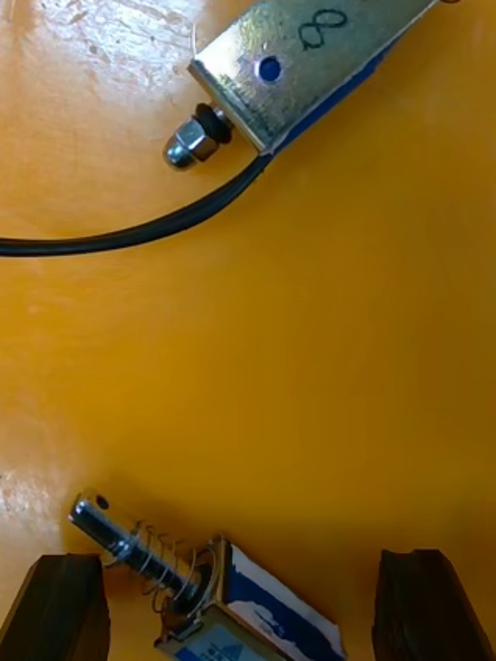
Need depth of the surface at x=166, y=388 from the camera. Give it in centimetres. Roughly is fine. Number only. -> 10
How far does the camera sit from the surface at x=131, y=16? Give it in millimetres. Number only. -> 78
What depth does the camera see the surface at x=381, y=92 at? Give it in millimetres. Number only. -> 82
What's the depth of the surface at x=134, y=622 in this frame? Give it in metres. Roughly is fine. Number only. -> 0.12
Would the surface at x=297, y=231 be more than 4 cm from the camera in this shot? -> Yep
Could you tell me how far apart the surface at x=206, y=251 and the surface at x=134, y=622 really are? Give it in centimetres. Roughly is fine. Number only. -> 7
